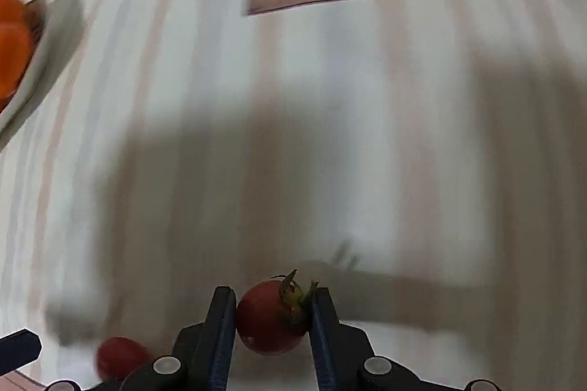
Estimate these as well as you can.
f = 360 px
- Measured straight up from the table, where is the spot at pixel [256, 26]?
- approximately 0.0 centimetres
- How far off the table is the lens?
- approximately 14.9 centimetres
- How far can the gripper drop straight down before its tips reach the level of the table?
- approximately 2.2 centimetres
